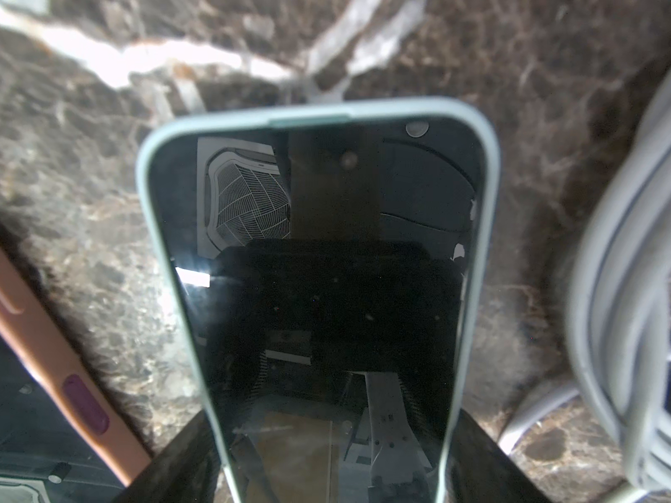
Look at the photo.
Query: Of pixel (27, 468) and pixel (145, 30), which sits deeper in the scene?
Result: pixel (27, 468)
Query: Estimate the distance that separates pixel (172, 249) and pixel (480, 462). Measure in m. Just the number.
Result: 0.090
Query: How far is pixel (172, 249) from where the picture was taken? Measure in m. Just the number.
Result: 0.068
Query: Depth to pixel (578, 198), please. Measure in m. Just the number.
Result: 0.070
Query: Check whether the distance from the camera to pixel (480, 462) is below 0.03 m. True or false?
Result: false
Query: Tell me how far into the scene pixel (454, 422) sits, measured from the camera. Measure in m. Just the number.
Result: 0.082
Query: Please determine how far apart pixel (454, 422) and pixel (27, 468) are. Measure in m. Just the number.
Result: 0.153
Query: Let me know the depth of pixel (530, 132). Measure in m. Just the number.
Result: 0.065
